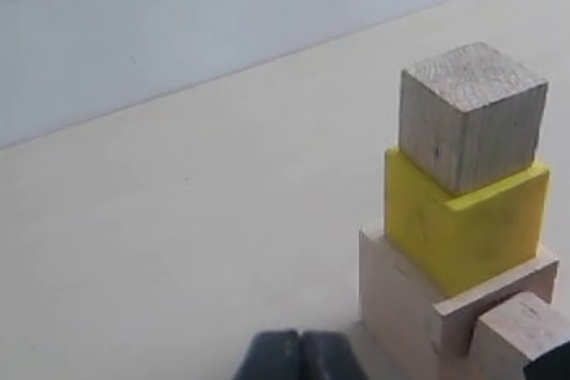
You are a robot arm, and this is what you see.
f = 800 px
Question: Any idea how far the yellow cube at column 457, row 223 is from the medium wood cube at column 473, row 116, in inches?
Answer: 2.0

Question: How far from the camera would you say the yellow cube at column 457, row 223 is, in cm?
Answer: 35.4

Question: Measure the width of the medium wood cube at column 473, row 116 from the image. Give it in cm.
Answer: 7.1

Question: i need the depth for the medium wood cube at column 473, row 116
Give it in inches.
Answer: 13.0

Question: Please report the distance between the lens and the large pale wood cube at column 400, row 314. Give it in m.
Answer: 0.416

